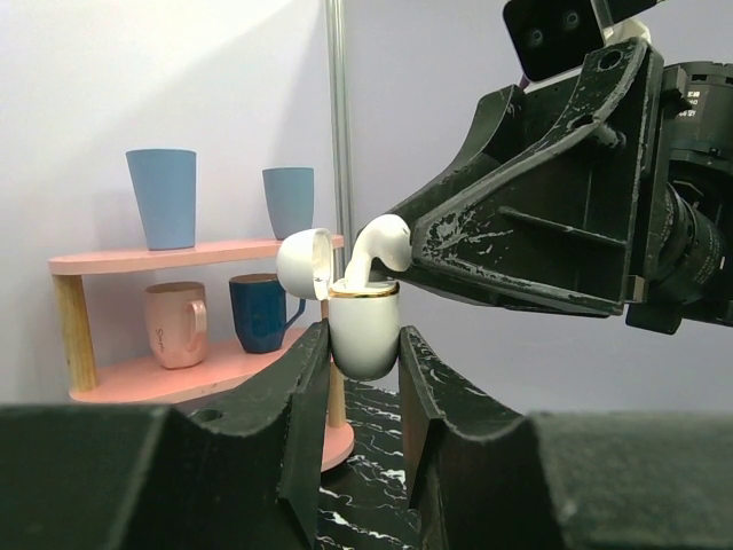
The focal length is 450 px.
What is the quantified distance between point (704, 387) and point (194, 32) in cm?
102.2

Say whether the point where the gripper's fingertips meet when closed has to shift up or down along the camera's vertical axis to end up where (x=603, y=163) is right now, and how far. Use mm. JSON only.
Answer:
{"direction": "up", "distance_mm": 62}

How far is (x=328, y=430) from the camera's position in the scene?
2.513 feet

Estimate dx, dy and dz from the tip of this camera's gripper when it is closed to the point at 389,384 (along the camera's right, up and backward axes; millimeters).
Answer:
(52, -223, -879)

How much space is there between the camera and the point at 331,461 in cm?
68.4

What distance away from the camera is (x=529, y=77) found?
0.23 m

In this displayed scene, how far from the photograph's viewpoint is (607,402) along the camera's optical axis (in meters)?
0.79

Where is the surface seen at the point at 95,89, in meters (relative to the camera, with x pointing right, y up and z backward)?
(-0.389, 0.270, -0.630)

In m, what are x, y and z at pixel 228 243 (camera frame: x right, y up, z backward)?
(-0.206, 0.053, -0.658)

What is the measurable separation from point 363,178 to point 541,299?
0.92 metres

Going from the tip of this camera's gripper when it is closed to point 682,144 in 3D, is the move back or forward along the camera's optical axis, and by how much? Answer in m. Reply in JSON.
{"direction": "forward", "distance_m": 0.066}

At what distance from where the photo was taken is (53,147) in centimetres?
59.3

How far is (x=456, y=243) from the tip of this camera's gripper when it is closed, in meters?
0.04

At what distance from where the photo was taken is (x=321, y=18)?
96.8cm

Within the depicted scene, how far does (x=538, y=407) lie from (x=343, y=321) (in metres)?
0.83

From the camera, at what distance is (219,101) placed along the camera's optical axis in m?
0.79

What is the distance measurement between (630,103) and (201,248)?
556 mm

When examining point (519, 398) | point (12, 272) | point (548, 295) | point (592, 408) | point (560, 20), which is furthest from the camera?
point (519, 398)

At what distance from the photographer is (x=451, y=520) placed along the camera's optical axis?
6.3 centimetres

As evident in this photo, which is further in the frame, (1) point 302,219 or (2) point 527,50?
(1) point 302,219

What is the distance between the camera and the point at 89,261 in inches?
19.35

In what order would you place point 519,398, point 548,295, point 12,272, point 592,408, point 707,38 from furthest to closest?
point 519,398 → point 592,408 → point 707,38 → point 12,272 → point 548,295

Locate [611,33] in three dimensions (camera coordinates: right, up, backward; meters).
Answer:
(0.107, 0.108, -0.195)

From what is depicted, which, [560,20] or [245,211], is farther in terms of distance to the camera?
[245,211]

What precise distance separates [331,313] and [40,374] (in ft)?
2.10

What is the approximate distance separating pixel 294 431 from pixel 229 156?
2.667 ft
